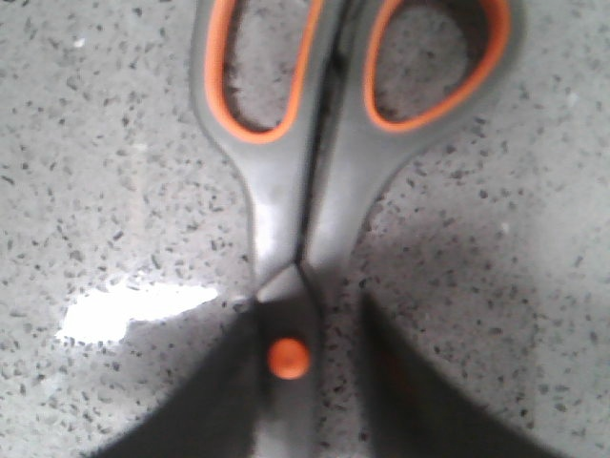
**Please report the distance between the lens and the spot at pixel column 268, row 312.**
Around 117mm.

**please estimate depth for the spot at pixel column 297, row 284**
It's 116mm away.

**how far apart the scissors at column 286, row 190 and the spot at pixel column 433, row 52**
~52mm

**What's the depth to the scissors at column 286, row 190?**
Roughly 114mm.

**What is the distance between the camera and the spot at pixel column 433, row 52?**
It's 121mm away.

**I want to know how far the spot at pixel column 318, row 146 is from the camera.**
I'd say 116mm.

